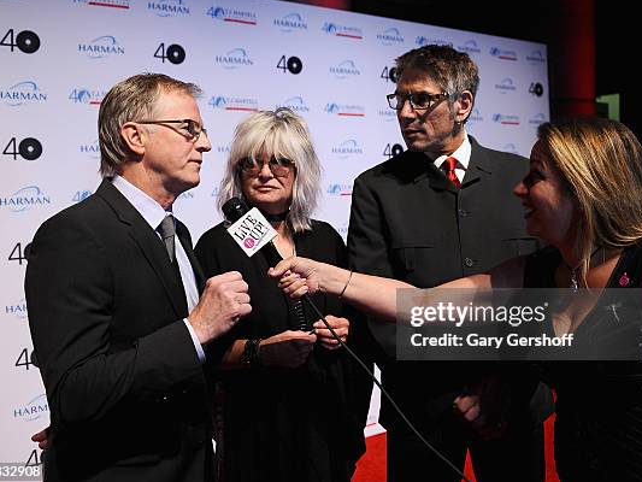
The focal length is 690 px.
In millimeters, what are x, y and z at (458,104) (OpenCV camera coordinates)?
(449, -447, 2238)

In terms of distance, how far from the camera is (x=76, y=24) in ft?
11.4

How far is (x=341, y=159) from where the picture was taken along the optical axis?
14.6 ft

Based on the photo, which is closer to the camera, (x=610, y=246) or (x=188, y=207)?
(x=610, y=246)

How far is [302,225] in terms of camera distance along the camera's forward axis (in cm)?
232

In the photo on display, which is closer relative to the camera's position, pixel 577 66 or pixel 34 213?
pixel 34 213

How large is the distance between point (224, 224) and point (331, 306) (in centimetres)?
45

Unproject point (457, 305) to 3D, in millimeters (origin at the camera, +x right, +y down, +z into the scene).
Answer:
(378, 179, 1902)

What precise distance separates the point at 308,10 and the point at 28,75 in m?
1.79

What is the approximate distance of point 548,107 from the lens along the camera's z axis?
5721mm

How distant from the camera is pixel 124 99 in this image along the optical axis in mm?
1700

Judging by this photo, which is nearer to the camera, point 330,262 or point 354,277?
point 354,277

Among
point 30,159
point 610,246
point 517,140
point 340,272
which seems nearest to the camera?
point 610,246

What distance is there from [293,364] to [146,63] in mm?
2253

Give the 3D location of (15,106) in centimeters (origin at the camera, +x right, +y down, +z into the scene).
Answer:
(-146, -64, 328)

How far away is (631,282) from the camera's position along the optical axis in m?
1.44

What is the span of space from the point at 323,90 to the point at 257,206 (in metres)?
2.25

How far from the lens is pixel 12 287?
10.8ft

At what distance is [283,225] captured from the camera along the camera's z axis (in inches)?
92.1

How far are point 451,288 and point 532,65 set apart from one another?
4189mm

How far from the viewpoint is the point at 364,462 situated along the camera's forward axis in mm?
3814

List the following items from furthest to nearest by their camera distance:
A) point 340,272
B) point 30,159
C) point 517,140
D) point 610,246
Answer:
point 517,140
point 30,159
point 340,272
point 610,246

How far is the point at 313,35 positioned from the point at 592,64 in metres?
3.23
